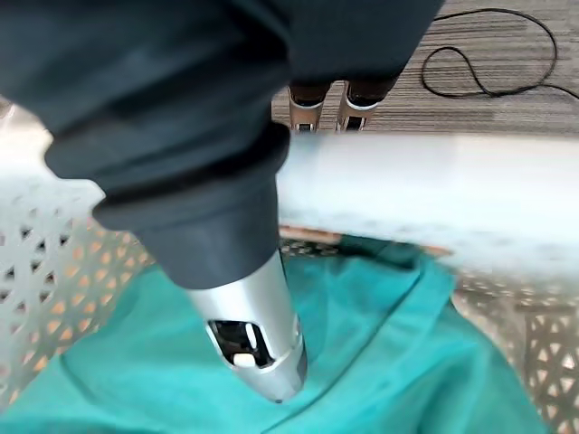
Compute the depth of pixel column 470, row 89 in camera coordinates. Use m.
0.572m
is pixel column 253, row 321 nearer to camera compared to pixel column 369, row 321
Yes
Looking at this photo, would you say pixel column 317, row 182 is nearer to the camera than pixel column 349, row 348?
Yes
